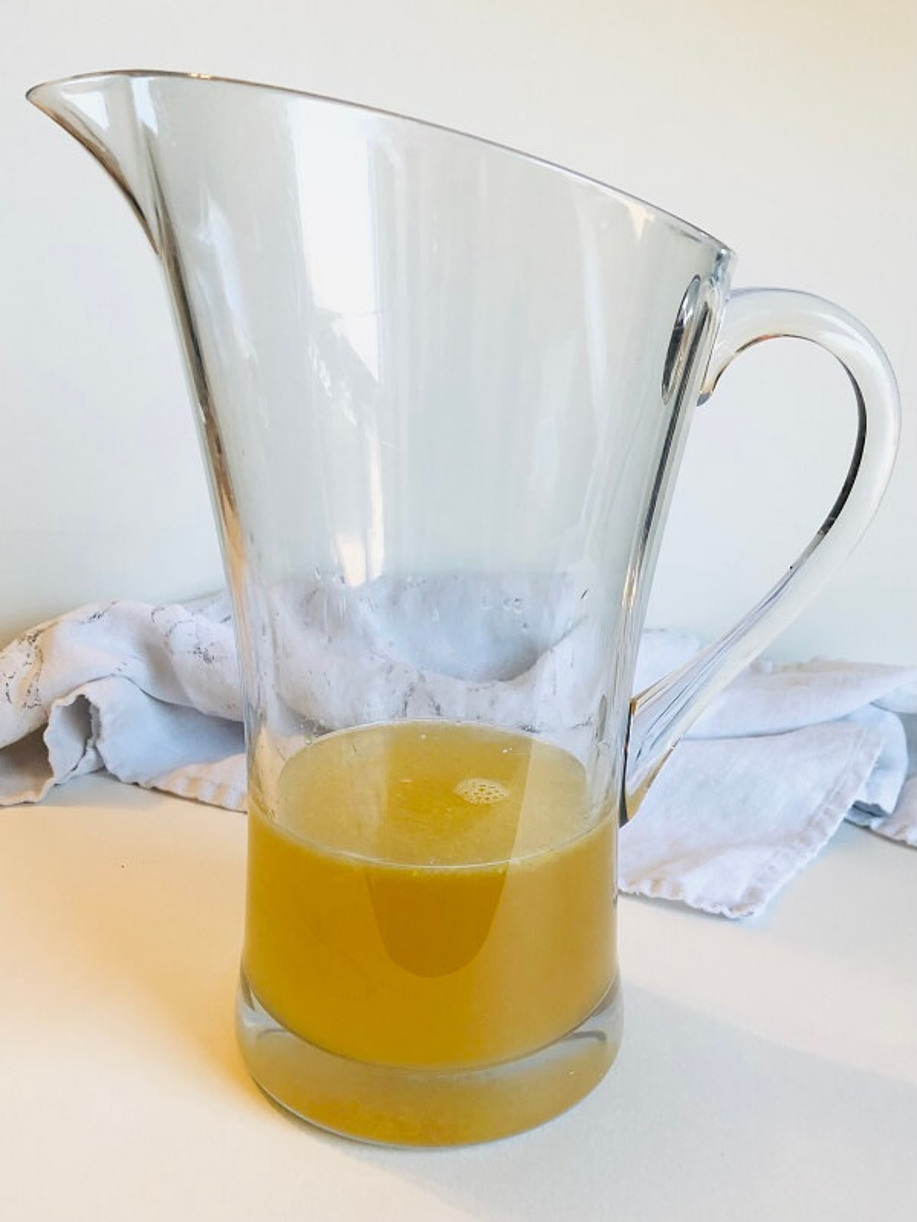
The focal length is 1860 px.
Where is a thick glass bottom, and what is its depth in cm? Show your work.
Pixel: (425, 1088)
Edges: (254, 1079), (596, 1082)
Size in pixels = √((596 - 254)² + (1082 - 1079)²) = 342 px
Real size ≈ 8.5 cm
Distance from the camera = focal length · real size / size in pixels = 1860 · 8.5 / 342 = 46.2 cm
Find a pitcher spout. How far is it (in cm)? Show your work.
Pixel: (104, 130)
Edges: (71, 77), (156, 248)
Size in pixels = √((156 - 71)² + (248 - 77)²) = 191 px
Real size ≈ 4.4 cm
Distance from the camera = focal length · real size / size in pixels = 1860 · 4.4 / 191 = 42.8 cm
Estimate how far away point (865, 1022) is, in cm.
52.5
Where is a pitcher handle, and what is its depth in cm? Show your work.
Pixel: (813, 559)
Edges: (625, 821), (850, 316)
Size in pixels = √((850 - 625)² + (821 - 316)²) = 553 px
Real size ≈ 14.4 cm
Distance from the camera = focal length · real size / size in pixels = 1860 · 14.4 / 553 = 48.4 cm
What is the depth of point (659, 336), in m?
0.445
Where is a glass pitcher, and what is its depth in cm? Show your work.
Pixel: (442, 568)
Edges: (404, 118), (480, 1134)
Size in pixels = √((480 - 404)² + (1134 - 118)²) = 1019 px
Real size ≈ 25.0 cm
Distance from the camera = focal length · real size / size in pixels = 1860 · 25.0 / 1019 = 45.6 cm
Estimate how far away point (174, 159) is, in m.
0.424
